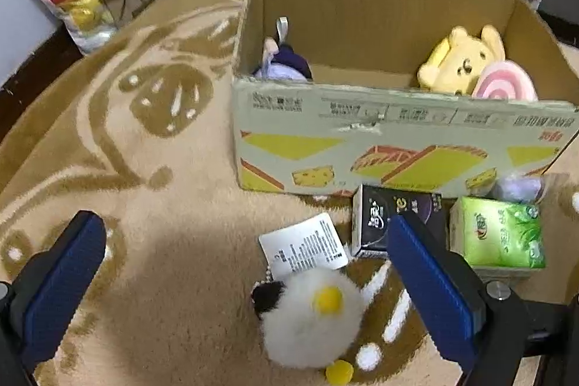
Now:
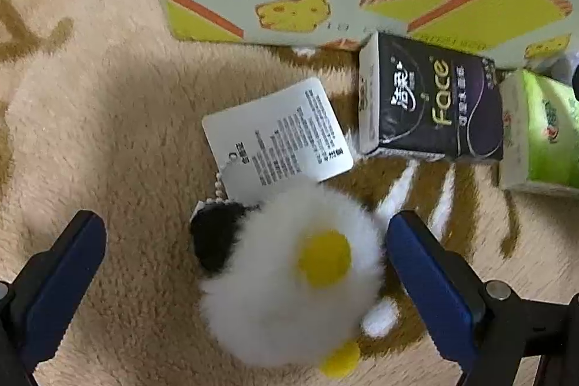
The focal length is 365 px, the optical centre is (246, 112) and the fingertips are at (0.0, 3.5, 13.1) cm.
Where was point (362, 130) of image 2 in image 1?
[353, 242]
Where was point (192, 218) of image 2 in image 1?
[252, 291]
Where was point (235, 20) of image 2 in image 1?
[280, 180]
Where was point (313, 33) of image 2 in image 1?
[325, 187]
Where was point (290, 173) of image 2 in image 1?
[311, 267]
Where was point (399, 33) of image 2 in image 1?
[376, 184]
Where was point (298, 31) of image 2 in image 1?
[316, 186]
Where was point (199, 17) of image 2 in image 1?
[259, 177]
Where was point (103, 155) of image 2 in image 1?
[195, 255]
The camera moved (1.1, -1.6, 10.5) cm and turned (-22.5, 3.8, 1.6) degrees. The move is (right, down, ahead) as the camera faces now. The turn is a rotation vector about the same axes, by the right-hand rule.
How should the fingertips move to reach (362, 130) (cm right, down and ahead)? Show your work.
Match in image 1: (353, 242)
Lens distortion: too large to triangulate
Depth by eye ≈ 13.7 cm
Right of the camera = (x − centre x) × depth ÷ focal length = (362 − 246) × 13.7 ÷ 365 = 4.4 cm
Down from the camera = (y − centre y) × depth ÷ focal length = (130 − 112) × 13.7 ÷ 365 = 0.7 cm
From the fingertips = (right, down, depth) − fingertips = (4.4, 0.7, 13.7) − (0.0, 3.5, 13.1) = (4.4, -2.8, 0.6) cm
Between the fingers? no
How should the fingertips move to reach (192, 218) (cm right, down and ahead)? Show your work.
Match in image 1: (252, 291)
Lens distortion: too large to triangulate
Depth by eye ≈ 13.6 cm
Right of the camera ≈ -2.1 cm
Down from the camera ≈ 4.1 cm
From the fingertips = (right, down, depth) − fingertips = (-2.1, 4.1, 13.6) − (0.0, 3.5, 13.1) = (-2.1, 0.6, 0.5) cm
Between the fingers? maybe
